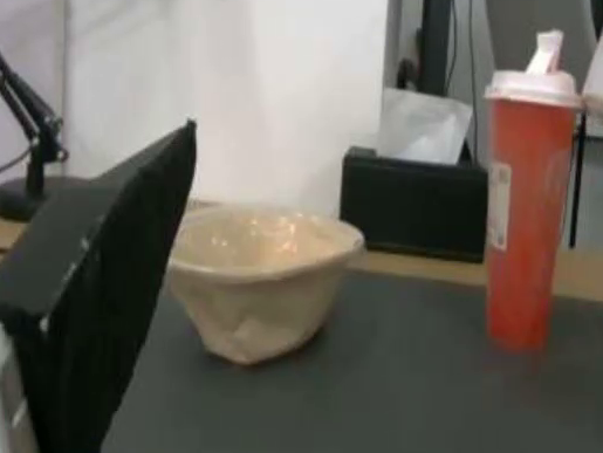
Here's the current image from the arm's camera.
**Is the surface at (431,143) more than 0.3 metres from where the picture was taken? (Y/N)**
Y

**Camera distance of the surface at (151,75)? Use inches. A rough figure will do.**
38 inches

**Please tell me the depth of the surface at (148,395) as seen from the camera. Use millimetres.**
419 millimetres

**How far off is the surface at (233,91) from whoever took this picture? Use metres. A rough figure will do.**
0.94 metres

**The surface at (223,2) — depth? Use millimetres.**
928 millimetres

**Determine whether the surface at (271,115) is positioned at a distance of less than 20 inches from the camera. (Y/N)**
N

